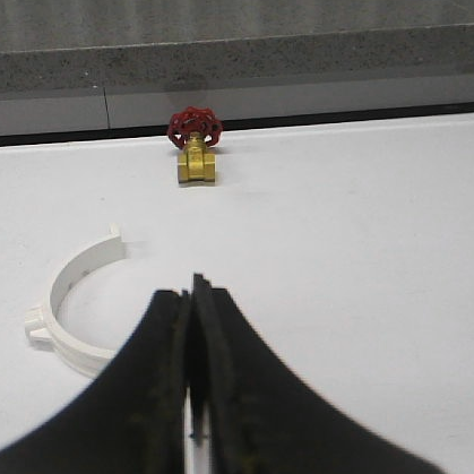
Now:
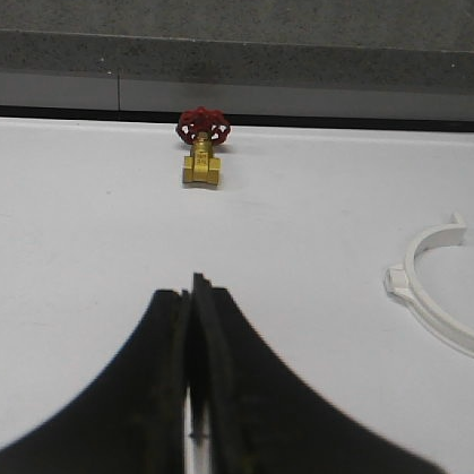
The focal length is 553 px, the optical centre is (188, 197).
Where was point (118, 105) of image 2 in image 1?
[107, 124]
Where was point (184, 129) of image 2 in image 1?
[177, 135]
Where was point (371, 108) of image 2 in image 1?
[364, 98]
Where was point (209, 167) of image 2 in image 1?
[205, 162]
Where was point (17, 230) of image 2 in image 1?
[8, 241]
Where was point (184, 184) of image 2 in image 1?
[181, 184]
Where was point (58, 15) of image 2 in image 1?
[39, 38]
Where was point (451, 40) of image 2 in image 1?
[433, 17]
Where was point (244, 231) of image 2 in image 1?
[247, 219]
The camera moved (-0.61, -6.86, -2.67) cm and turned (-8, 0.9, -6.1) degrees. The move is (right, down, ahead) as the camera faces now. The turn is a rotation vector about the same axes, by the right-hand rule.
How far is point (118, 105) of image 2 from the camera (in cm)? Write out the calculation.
Same point in image 1: (107, 124)
Lens distortion: small
With the camera's turn undone = (107, 124) rotated by (8, -0.9, 6.1) degrees = (108, 34)
Shift in y = 34 - 105 = -71 px
Pixels from centre = 34 - 197 = -163 px
Depth = (focal length * move down - pixels from centre * move ahead) / shift = (553 * (-6.86) - (-163) * (-2.67)) / (-71) = (-3793.58 - 435.21) / (-71) = -4228.79 / (-71) = 59.6 cm
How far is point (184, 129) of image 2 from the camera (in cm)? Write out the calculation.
Same point in image 1: (177, 135)
Lens distortion: small
With the camera's turn undone = (177, 135) rotated by (8, -0.9, 6.1) degrees = (179, 54)
Shift in y = 54 - 129 = -75 px
Pixels from centre = 54 - 197 = -143 px
Depth = (focal length * move down - pixels from centre * move ahead) / shift = (553 * (-6.86) - (-143) * (-2.67)) / (-75) = (-3793.58 - 381.81) / (-75) = -4175.39 / (-75) = 55.7 cm
